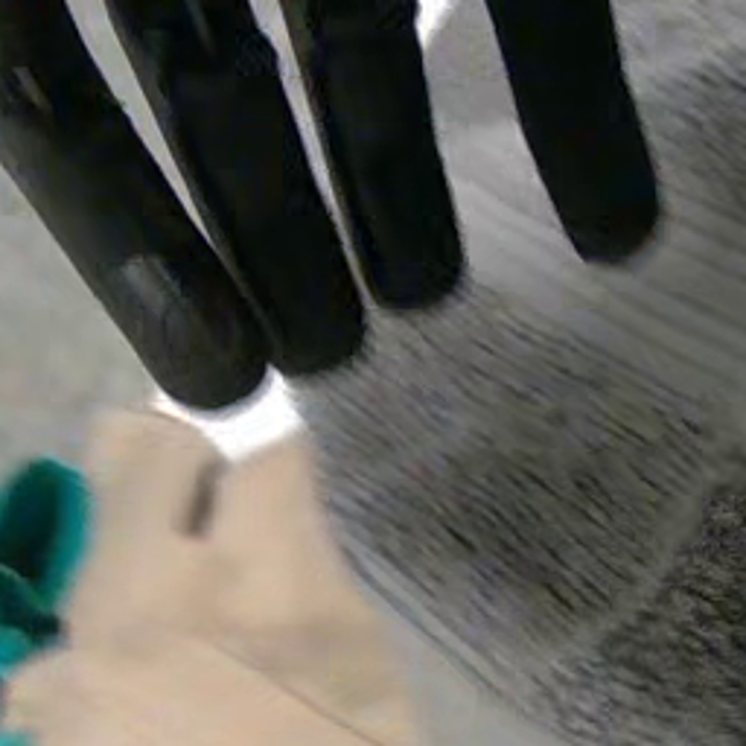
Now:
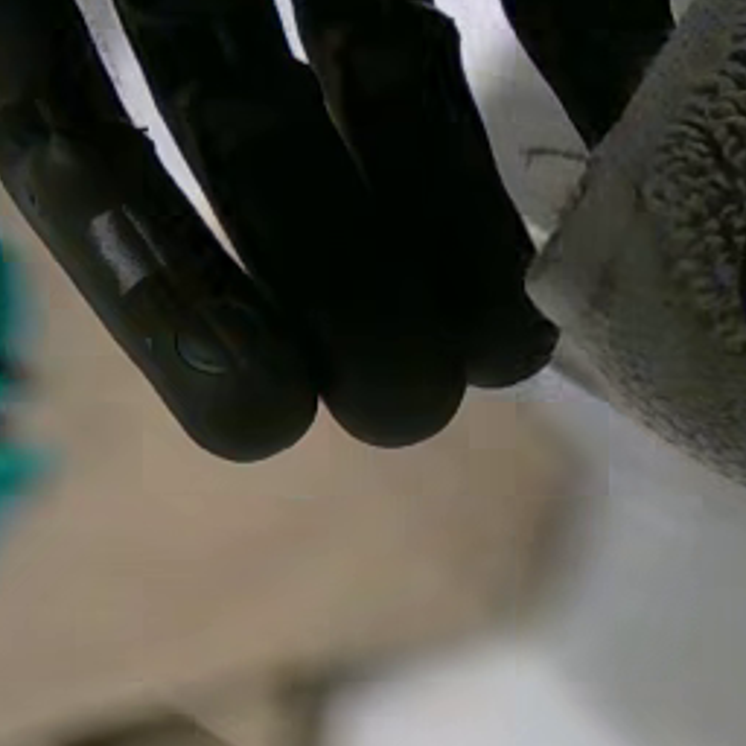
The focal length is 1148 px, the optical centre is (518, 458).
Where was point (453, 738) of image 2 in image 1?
out of view
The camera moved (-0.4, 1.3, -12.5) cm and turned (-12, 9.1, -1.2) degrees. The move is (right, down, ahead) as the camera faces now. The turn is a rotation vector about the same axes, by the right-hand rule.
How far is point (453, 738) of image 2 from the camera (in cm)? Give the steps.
In image 1: out of view, so can't triangulate
Estimated depth ≈ 26.9 cm
